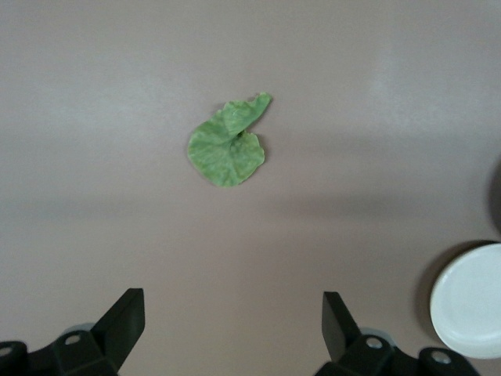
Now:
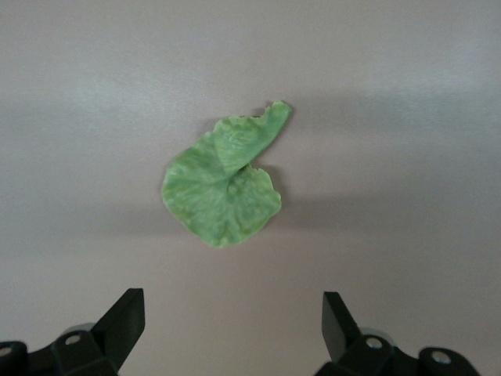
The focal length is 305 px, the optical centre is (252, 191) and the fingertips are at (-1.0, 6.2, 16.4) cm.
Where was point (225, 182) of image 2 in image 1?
[229, 142]
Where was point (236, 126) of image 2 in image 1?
[237, 106]
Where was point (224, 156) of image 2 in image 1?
[229, 124]
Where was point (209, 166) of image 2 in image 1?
[218, 133]
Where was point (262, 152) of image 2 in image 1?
[253, 124]
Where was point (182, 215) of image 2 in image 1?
[200, 165]
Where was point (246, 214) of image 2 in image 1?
[241, 165]
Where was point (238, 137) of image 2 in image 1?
[238, 113]
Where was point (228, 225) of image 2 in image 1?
[230, 172]
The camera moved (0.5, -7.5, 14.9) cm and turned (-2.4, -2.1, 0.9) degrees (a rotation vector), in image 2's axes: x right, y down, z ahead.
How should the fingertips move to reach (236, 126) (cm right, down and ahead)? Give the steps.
In image 1: (237, 106)
Lens distortion: small
Without the rotation = (237, 106) rotated by (2.4, 2.1, -0.9) degrees = (247, 92)
Parallax in y = 92 - 126 = -34 px
Pixels from centre = 92 - 191 = -99 px
Depth = (focal length * move down - pixels from centre * move ahead) / parallax = (305 * (-7.5) - (-99) * 14.9) / (-34) = (-2287.5 - (-1475.1)) / (-34) = -812.4 / (-34) = 23.9 cm
Right of the camera = (x - centre x) * depth / focal length = (236 - 252) * 23.9 / 305 = -1.3 cm
Down from the camera = (y - centre y) * depth / focal length = (126 - 191) * 23.9 / 305 = -5.1 cm
From the fingertips = (right, down, depth) - fingertips = (-1.3, -5.1, 23.9) - (-1.0, 6.2, 16.4) = (-0.3, -11.3, 7.5) cm
Would closing now pinch that exact spot? no
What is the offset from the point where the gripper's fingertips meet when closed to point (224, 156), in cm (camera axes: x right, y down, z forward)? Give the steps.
In image 1: (229, 124)
Lens distortion: small
Without the rotation = (229, 124) rotated by (2.4, 2.1, -0.9) degrees = (239, 111)
Parallax in y = 111 - 156 = -45 px
Pixels from centre = 111 - 191 = -80 px
Depth = (focal length * move down - pixels from centre * move ahead) / parallax = (305 * (-7.5) - (-80) * 14.9) / (-45) = (-2287.5 - (-1192)) / (-45) = -1095.5 / (-45) = 24.3 cm
Right of the camera = (x - centre x) * depth / focal length = (224 - 252) * 24.3 / 305 = -2.2 cm
Down from the camera = (y - centre y) * depth / focal length = (156 - 191) * 24.3 / 305 = -2.8 cm
From the fingertips = (right, down, depth) - fingertips = (-2.2, -2.8, 24.3) - (-1.0, 6.2, 16.4) = (-1.2, -9.0, 7.9) cm
Would closing now pinch that exact spot? no
